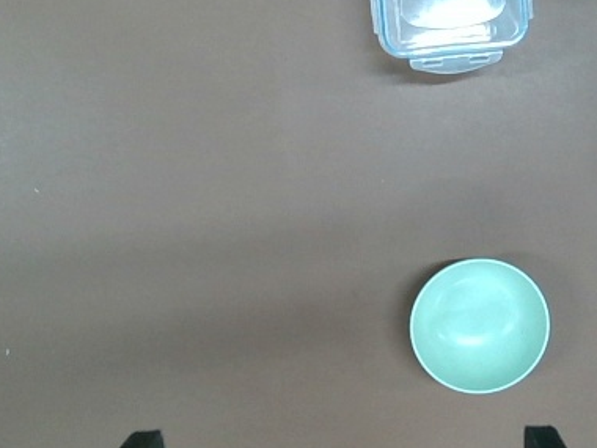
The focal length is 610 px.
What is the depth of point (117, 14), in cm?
60.7
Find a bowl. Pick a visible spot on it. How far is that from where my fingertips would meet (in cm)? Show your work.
Where the fingertips would meet: pixel (345, 439), depth: about 16.4 cm
Bowl: pixel (481, 313), depth: about 63.8 cm
Forward = object depth - fingertip depth = 63.8 - 16.4 = 47.4 cm
Right of the fingertips: about 11.1 cm
Down from the fingertips: about 4.0 cm
Straight-line distance = sqrt(forward^2 + right^2 + down^2) = sqrt(47.4^2 + 11.1^2 + 4.0^2) = 48.8 cm
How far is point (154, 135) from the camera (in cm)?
62.1
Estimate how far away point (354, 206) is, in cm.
62.8
